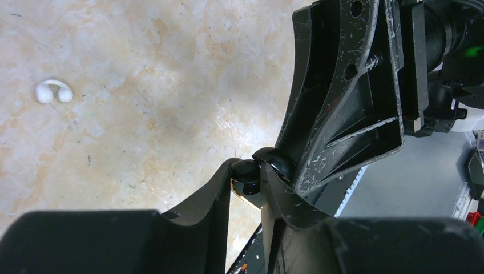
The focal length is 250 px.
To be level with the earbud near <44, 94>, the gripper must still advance 9cm.
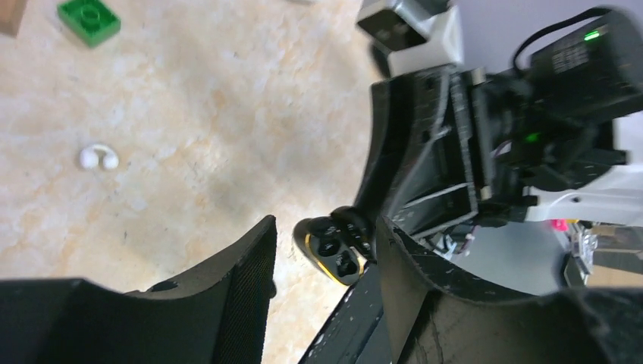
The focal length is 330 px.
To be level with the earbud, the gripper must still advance 11cm.
